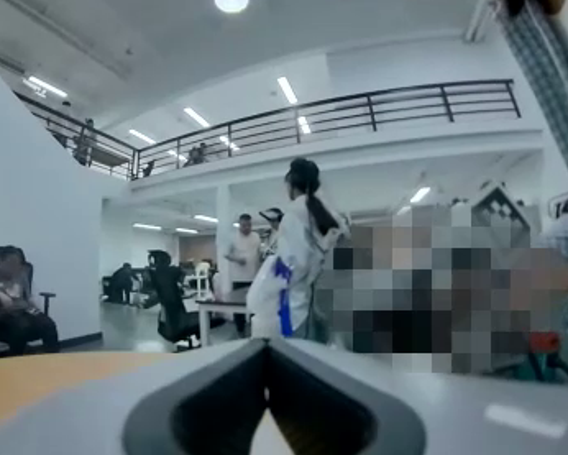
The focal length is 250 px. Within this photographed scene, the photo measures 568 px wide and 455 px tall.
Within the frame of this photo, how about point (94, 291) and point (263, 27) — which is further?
point (263, 27)

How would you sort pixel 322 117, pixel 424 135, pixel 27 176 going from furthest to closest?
1. pixel 322 117
2. pixel 424 135
3. pixel 27 176

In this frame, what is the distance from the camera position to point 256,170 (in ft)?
11.460

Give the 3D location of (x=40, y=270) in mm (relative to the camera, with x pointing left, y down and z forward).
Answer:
(2230, 424, 1634)

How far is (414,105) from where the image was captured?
3321 millimetres

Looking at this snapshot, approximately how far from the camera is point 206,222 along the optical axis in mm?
5494

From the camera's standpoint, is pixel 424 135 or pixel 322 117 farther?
pixel 322 117

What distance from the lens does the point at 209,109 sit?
17.886 feet

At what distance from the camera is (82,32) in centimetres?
282.5

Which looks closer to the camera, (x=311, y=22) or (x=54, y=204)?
(x=54, y=204)

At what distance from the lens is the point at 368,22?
332.9 cm

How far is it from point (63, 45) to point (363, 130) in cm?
569.9

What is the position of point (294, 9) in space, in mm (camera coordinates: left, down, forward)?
(-298, -3809, 3476)

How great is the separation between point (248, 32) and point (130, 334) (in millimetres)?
5116

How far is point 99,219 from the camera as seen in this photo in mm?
2435

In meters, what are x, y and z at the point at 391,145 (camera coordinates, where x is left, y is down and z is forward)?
(-1.445, -1.075, 3.114)

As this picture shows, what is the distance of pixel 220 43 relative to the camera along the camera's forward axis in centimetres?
379.9

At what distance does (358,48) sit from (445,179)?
2.867 m

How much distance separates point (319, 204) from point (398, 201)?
509.8 centimetres

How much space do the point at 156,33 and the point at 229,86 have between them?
72.21 inches

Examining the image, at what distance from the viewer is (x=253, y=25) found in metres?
3.640

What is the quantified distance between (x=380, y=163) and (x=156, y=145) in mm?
4015

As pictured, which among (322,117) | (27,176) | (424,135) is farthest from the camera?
(322,117)
